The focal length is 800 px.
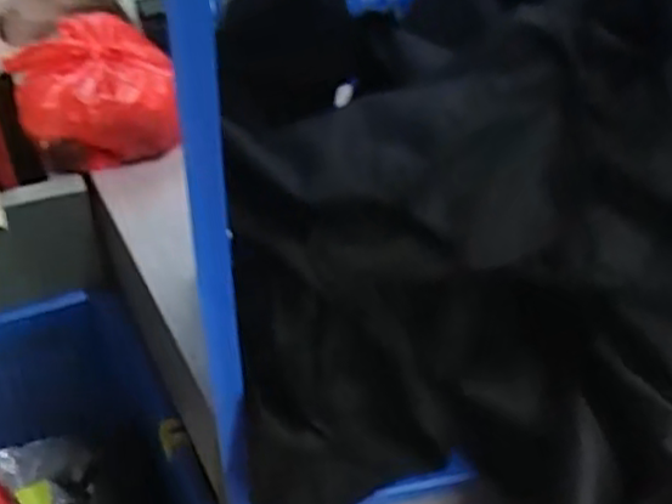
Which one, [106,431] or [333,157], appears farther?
[106,431]

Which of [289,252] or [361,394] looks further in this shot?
[361,394]

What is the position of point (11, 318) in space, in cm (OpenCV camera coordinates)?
(-36.1, 7.4, 87.8)

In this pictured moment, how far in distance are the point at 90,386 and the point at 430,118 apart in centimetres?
67.5

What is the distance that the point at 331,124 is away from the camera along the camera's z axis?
1.411 ft

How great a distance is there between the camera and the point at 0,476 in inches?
37.01

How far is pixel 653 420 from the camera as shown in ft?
1.415

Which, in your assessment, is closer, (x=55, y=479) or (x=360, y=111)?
(x=360, y=111)

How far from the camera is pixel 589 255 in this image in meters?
0.440

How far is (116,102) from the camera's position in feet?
2.855

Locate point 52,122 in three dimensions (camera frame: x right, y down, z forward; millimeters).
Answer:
(-319, -146, 888)

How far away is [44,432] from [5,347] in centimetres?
13.1

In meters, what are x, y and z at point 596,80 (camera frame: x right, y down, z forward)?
(0.144, -0.095, 0.445)

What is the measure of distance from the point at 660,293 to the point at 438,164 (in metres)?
0.140

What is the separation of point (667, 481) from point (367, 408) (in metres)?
0.169

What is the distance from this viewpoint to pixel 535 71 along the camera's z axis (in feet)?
1.449

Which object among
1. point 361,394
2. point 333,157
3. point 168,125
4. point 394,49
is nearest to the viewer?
point 333,157

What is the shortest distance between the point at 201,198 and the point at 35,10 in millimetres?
597

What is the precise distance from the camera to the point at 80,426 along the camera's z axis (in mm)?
974

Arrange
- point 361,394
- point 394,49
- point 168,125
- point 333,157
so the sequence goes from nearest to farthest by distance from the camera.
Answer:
point 333,157 → point 361,394 → point 394,49 → point 168,125

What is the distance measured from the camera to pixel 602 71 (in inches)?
17.51

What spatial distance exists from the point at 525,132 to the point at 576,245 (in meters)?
0.068

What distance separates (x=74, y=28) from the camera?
0.926 metres
